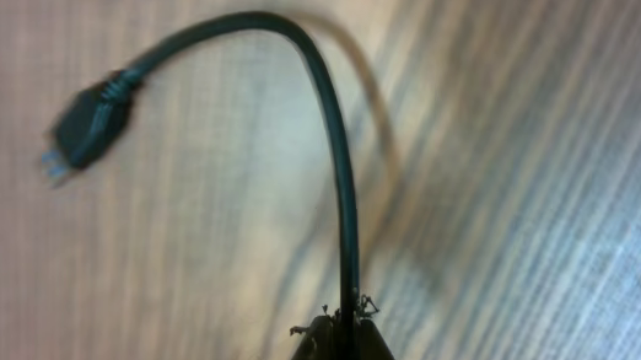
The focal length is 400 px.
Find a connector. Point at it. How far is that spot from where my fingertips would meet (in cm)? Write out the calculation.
Where the fingertips would meet: pixel (351, 338), depth ≈ 9.5 cm
Connector: pixel (87, 130), depth ≈ 13.1 cm
Ahead = object depth - fingertip depth = 13.1 - 9.5 = 3.6 cm
Right of the fingertips ≈ -8.8 cm
Down from the fingertips ≈ -5.5 cm
Total distance = √(ahead² + right² + down²) = √(3.6² + (-8.8)² + (-5.5)²) = 11.0 cm
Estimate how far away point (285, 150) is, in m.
0.125
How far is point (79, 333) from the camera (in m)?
0.161
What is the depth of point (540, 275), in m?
0.124
